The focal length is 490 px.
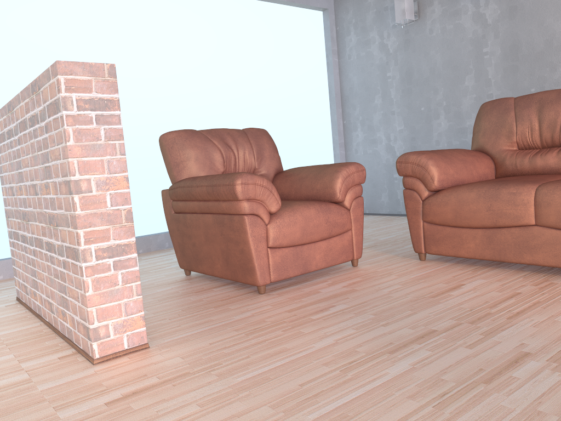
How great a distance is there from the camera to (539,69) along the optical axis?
3872 millimetres

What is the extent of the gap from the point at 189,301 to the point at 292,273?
0.55 metres

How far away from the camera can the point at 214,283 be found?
2.80 metres

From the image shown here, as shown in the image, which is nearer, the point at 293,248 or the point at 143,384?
the point at 143,384

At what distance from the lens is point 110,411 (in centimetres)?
136

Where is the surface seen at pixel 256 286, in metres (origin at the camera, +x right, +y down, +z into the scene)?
(-0.13, 0.41, 2.65)

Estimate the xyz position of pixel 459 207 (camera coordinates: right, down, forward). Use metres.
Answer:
(0.96, -0.02, 2.62)

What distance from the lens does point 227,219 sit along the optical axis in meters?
2.49

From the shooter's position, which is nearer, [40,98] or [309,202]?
[40,98]

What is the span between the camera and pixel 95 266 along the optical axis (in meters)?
1.72

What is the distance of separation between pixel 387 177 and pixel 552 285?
3.10m

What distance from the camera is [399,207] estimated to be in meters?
5.13

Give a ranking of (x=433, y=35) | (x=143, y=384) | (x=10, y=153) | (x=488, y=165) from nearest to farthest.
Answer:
(x=143, y=384)
(x=10, y=153)
(x=488, y=165)
(x=433, y=35)

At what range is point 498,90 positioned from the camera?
13.6ft

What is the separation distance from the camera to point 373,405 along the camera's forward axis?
1.27 m

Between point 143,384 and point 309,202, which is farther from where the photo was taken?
point 309,202

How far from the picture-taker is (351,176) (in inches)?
111

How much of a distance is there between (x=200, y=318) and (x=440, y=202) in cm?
146

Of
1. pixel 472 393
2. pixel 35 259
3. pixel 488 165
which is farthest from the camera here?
pixel 488 165

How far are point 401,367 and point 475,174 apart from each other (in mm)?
1838

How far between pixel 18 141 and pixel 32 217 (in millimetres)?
361

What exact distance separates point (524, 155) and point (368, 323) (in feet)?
5.68

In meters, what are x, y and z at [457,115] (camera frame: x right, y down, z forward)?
(1.63, -0.87, 4.48)
